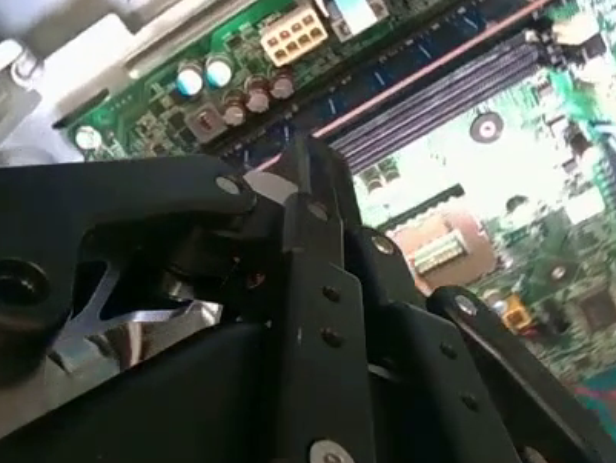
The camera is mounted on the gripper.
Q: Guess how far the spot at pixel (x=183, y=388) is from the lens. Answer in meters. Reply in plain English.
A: The spot at pixel (x=183, y=388) lies at roughly 0.074 m from the camera.
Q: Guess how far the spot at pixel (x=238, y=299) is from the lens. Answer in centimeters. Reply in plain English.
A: The camera is separated from the spot at pixel (x=238, y=299) by 10.7 cm.
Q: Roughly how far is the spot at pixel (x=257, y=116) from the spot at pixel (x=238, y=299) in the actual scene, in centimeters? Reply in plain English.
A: The 3D distance between the spot at pixel (x=257, y=116) and the spot at pixel (x=238, y=299) comes to 9.9 cm.
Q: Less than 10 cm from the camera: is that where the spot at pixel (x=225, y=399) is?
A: yes
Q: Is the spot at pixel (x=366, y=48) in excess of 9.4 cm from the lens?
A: yes
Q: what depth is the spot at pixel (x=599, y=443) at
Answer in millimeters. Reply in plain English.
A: The spot at pixel (x=599, y=443) has a depth from the camera of 94 mm.
